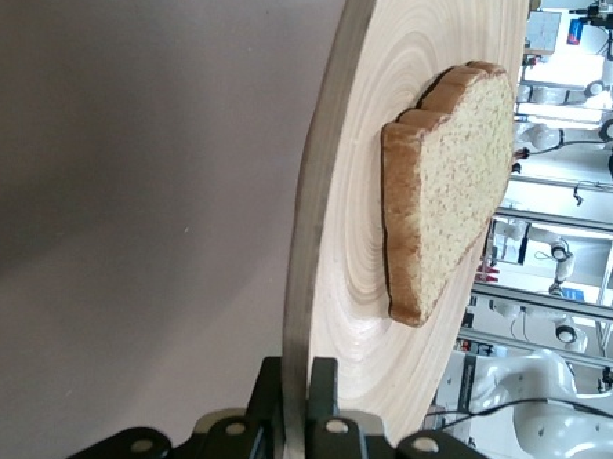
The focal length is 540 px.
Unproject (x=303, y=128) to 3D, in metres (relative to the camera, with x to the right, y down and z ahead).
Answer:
(-0.003, -0.106, 0.559)

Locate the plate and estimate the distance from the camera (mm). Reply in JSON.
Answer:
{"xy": [438, 36], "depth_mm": 218}

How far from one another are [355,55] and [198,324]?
0.330m

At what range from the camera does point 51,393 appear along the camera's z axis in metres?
0.293

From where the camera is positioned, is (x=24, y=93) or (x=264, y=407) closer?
(x=264, y=407)

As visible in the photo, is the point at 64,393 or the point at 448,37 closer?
the point at 448,37

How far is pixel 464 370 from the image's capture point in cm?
100.7

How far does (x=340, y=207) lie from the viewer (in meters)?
0.184

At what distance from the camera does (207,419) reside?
0.433ft

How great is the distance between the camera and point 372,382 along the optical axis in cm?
24.7

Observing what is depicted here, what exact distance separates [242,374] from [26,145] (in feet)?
1.068

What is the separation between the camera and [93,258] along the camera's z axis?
0.996 feet

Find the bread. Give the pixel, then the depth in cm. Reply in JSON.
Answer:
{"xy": [445, 188], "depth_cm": 23.0}

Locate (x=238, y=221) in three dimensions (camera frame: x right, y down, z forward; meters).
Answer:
(-0.057, -0.007, 0.453)

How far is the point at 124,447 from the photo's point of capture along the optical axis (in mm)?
113

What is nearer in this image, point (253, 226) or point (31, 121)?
point (31, 121)

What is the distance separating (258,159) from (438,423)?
753mm

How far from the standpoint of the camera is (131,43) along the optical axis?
30.2cm

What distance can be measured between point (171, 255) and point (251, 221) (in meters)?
0.116
